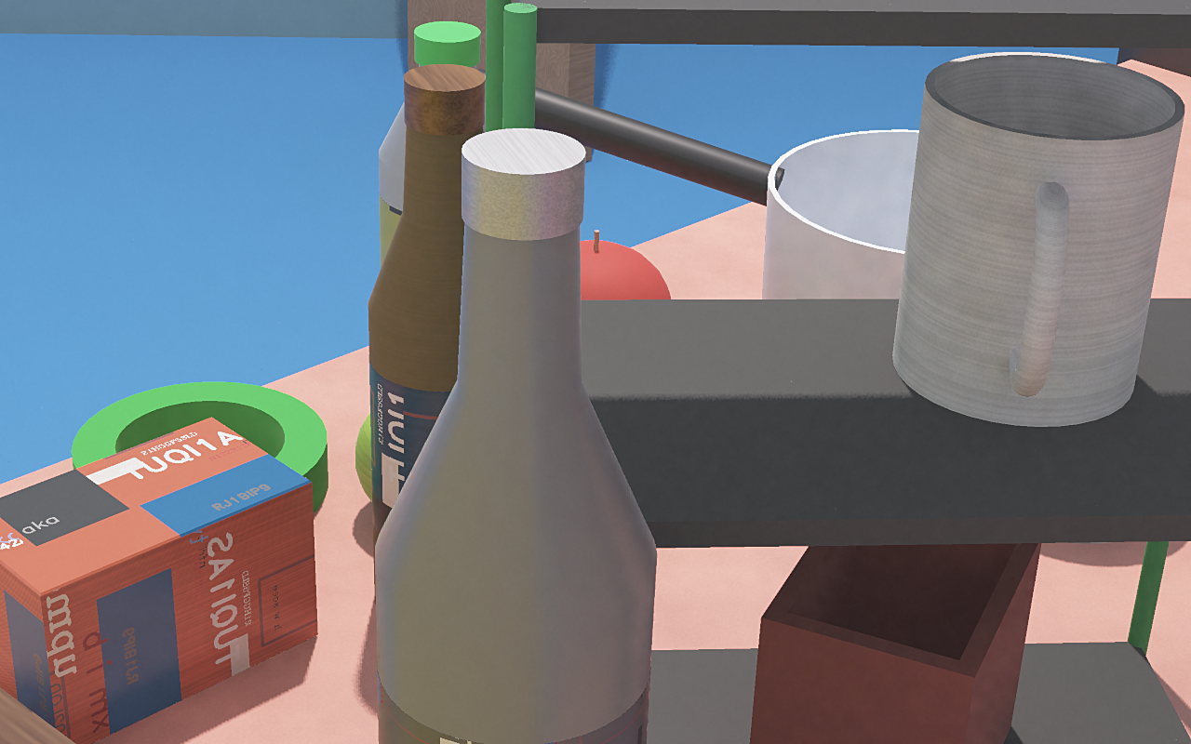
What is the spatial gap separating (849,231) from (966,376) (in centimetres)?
46.2

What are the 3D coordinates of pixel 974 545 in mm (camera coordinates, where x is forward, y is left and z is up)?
(719, -139, -64)

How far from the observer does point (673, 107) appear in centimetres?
313.4

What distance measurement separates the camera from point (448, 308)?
0.74 meters

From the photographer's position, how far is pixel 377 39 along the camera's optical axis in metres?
3.38

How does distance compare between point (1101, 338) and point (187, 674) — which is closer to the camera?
point (1101, 338)

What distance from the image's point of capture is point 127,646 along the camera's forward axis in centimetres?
73.4

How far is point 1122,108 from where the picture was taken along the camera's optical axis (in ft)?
2.16

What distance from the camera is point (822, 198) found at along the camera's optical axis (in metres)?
1.08

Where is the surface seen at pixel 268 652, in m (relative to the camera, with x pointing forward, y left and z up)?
(0.788, 0.131, -0.113)

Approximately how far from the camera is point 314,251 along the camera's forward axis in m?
2.60

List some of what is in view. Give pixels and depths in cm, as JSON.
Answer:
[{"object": "mug", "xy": [1023, 208], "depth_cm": 60.7}, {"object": "bin", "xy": [885, 677], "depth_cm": 64.9}]

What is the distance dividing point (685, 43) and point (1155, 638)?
425 millimetres

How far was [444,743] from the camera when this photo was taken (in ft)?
1.70

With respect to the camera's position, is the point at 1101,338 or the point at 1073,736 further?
the point at 1073,736

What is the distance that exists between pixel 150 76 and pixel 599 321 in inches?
103.22

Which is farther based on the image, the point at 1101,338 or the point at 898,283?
the point at 898,283

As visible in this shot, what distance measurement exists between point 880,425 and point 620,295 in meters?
0.33
